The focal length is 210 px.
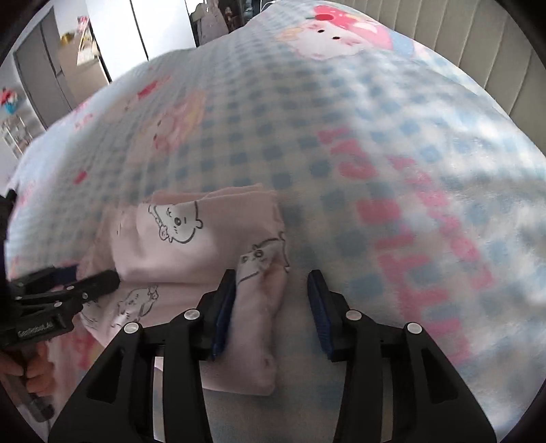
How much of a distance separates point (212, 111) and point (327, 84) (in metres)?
0.13

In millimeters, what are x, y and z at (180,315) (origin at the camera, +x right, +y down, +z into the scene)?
(-36, 37, 71)

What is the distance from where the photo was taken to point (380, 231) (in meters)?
0.10

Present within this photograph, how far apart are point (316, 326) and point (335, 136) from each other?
131mm

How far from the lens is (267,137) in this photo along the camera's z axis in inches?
6.58

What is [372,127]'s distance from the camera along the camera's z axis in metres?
0.14

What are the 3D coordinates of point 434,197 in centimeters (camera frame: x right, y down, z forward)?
(9.6, -1.5, 9.6)

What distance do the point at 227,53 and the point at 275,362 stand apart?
42.9 cm

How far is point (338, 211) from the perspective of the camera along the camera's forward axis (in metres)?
0.12

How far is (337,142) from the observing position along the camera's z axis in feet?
0.47

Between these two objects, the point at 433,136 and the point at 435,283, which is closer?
the point at 435,283

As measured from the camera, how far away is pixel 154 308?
106mm

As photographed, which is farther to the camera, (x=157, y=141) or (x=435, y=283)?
(x=157, y=141)

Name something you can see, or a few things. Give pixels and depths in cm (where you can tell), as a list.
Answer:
- grey door [41, 68]
- blanket [375, 153]: 12.7 cm

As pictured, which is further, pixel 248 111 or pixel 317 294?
pixel 248 111

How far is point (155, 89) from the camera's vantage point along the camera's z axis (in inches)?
16.27

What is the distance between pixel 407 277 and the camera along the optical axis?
8.2 centimetres

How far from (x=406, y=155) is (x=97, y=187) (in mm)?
362
